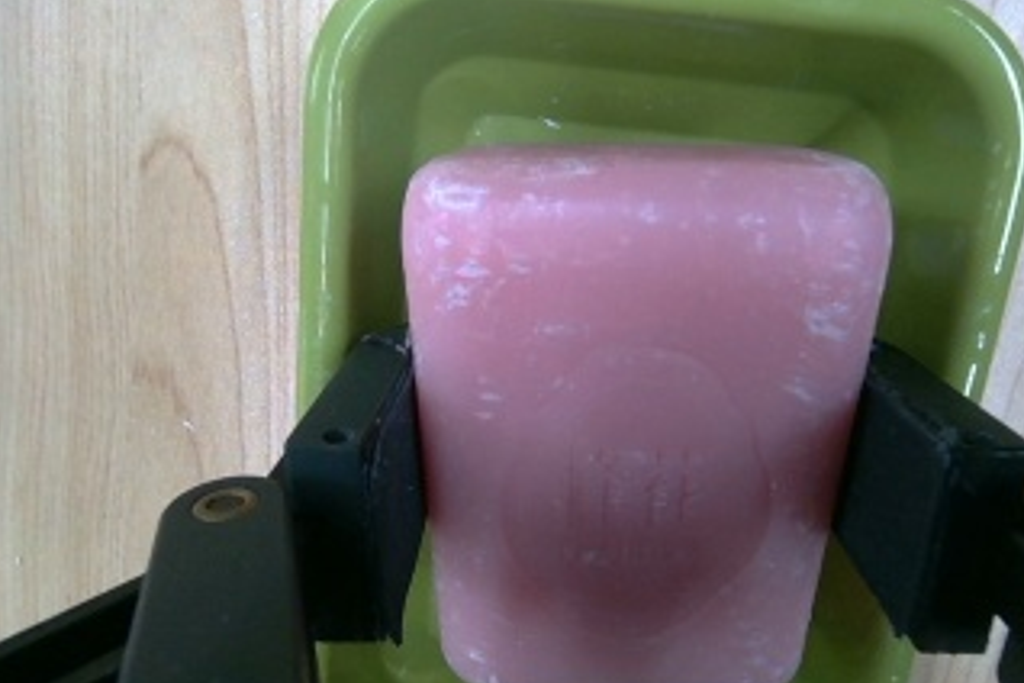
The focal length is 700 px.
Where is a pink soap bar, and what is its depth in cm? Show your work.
Pixel: (642, 278)
Opposite edges: (423, 423), (848, 423)
Apparent size = 848 - 423 = 425 px
Actual size ~ 4.8 cm
Distance from the camera = focal length * actual size / apparent size = 700 * 4.8 / 425 = 7.9 cm
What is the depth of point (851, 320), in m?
0.074
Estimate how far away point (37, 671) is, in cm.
6.2
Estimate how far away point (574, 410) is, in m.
0.077
